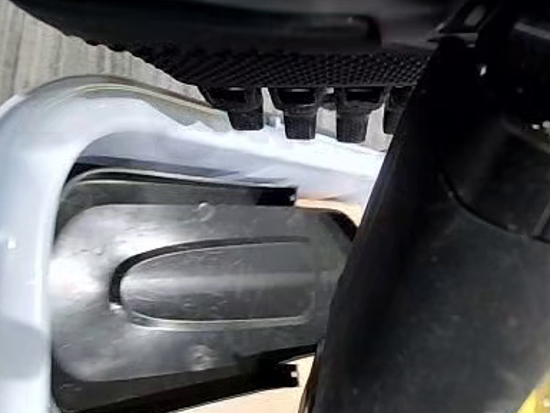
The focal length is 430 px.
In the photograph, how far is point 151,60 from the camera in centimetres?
8.3

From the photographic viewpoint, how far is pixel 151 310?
0.291 meters

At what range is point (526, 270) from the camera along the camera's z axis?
0.053m

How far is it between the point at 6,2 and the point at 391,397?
65.3 centimetres

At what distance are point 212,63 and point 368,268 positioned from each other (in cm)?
4.8

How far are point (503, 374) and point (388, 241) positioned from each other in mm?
26

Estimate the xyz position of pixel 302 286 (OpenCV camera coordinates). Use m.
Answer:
(0.025, 0.066, 0.368)

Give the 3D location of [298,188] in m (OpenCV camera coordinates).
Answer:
(0.020, -0.014, 0.341)

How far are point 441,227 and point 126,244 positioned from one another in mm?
254

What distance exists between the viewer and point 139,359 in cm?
28.5

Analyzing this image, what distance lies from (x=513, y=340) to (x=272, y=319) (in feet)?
0.976

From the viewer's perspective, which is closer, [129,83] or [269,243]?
[129,83]

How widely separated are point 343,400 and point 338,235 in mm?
328

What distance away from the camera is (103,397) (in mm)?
263

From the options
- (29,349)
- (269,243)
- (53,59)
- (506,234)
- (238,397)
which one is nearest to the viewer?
(506,234)

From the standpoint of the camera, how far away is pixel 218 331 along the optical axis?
12.48 inches

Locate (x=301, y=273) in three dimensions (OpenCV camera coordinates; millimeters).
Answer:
(24, 56, 368)

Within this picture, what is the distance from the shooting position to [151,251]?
0.292 meters

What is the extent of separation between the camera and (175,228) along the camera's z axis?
0.987ft

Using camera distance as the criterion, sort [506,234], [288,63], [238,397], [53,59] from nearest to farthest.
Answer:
[506,234] < [288,63] < [238,397] < [53,59]

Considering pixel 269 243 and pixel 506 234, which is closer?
pixel 506 234

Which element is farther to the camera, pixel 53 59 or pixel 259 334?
pixel 53 59

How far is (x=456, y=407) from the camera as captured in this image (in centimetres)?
6.7
